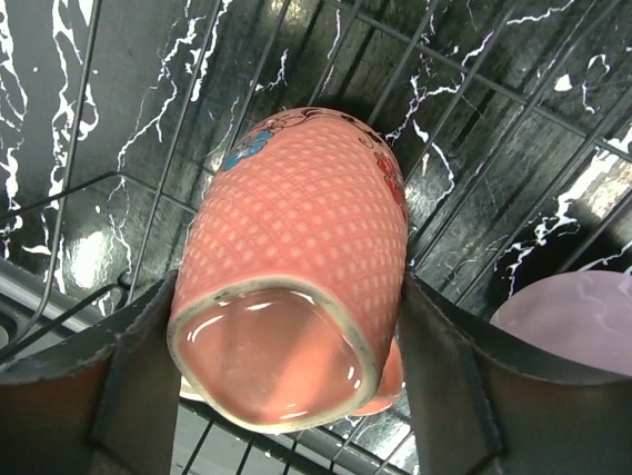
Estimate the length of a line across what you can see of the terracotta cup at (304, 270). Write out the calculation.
True size ≈ 6.2 cm
Opposite edges: (181, 266), (402, 274)
Apparent size = √((402 - 181)² + (274 - 266)²) = 221 px
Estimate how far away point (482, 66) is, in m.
0.185
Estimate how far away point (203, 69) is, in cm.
21.7
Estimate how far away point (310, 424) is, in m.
0.116
